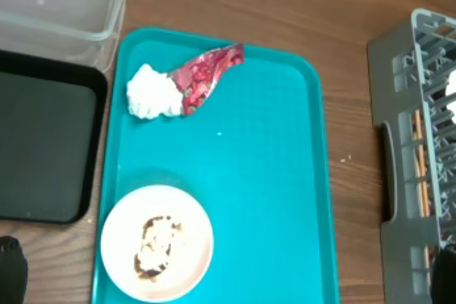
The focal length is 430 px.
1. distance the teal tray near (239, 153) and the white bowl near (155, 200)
Around 14.4 cm.
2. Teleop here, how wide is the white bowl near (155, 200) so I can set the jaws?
12.1 cm wide.
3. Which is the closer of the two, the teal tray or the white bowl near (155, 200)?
The white bowl is the nearer one.
